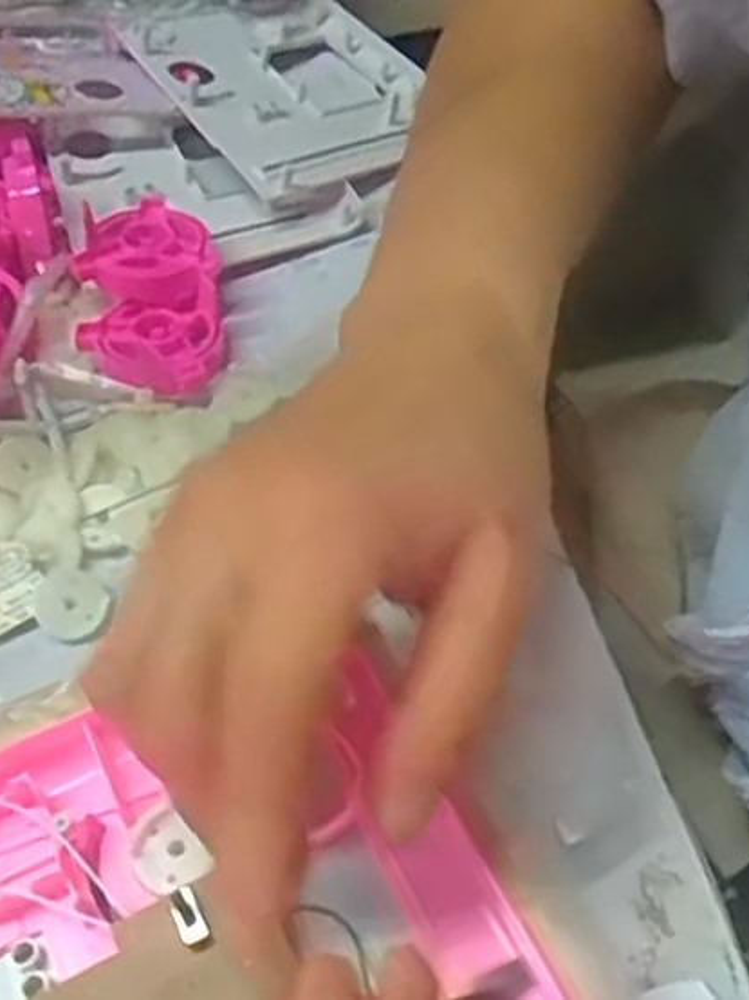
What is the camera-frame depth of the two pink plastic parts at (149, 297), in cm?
41.4
